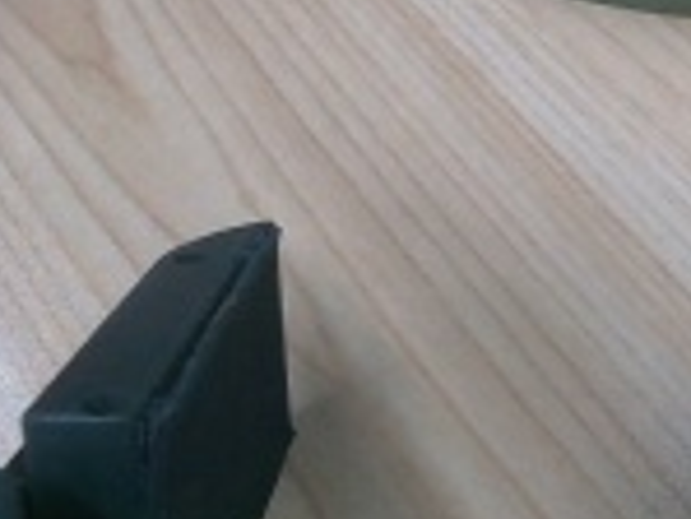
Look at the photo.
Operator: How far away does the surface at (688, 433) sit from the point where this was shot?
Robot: 0.104 m
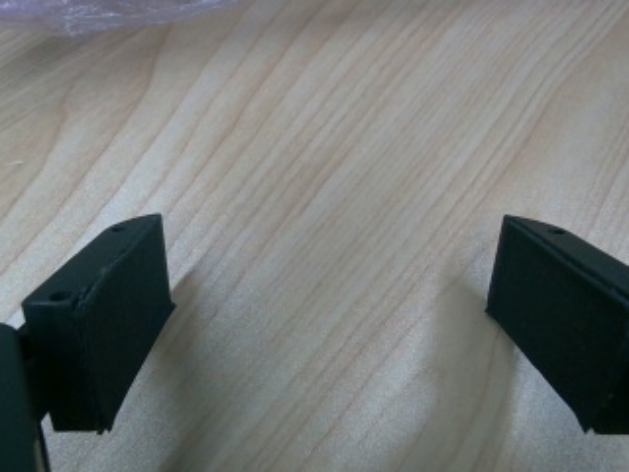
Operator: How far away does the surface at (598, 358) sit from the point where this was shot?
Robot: 0.068 m
